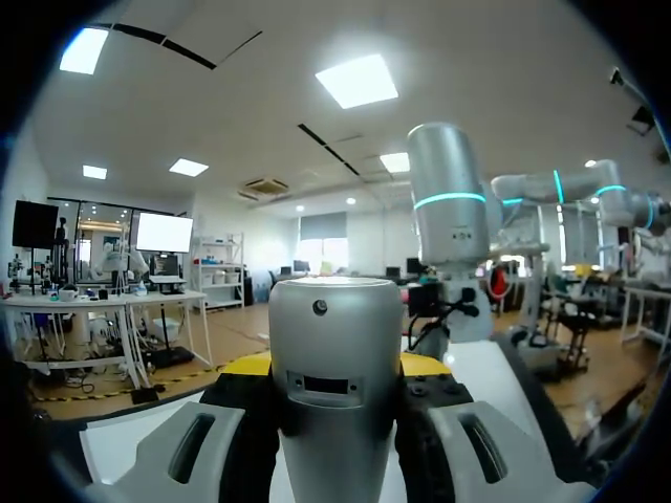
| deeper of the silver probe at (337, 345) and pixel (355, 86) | pixel (355, 86) |
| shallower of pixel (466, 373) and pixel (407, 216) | pixel (466, 373) |
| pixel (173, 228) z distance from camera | 1.73 metres |
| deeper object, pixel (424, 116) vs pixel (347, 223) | pixel (347, 223) |
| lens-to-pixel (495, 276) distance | 3.45 metres |
